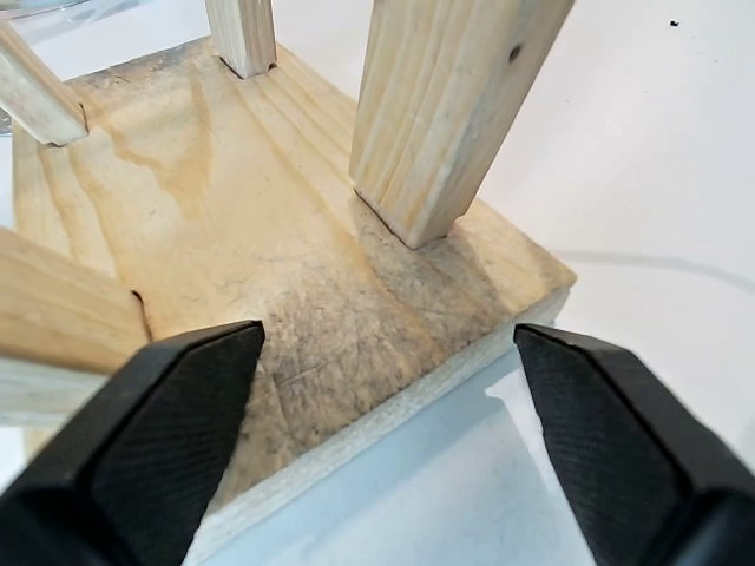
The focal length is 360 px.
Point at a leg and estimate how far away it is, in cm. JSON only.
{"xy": [450, 105], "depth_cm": 8.8}
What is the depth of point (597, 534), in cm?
6.6
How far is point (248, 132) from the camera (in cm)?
15.9
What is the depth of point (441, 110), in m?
0.090
